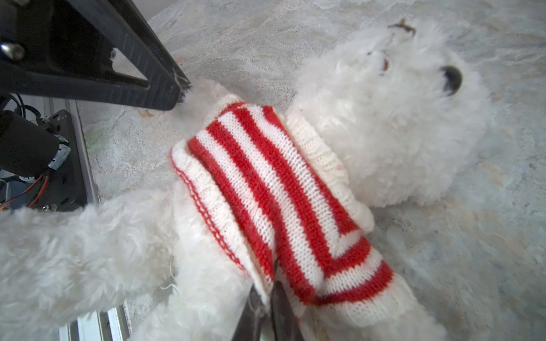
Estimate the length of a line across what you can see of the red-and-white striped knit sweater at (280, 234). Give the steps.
Real span ≈ 5.5 cm
Edges: (239, 266), (333, 194)
Span in the image = √((333 − 239)² + (266 − 194)²) = 118 px
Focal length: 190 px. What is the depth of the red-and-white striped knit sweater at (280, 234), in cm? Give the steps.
Depth = focal length × real span / span in the image = 190 × 5.5 / 118 = 8.9 cm
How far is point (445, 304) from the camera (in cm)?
13.0
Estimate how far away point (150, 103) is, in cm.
11.0
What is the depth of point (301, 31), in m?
0.281
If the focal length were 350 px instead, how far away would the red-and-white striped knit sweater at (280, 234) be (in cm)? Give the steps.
Depth = focal length × real span / span in the image = 350 × 5.5 / 118 = 16.3 cm
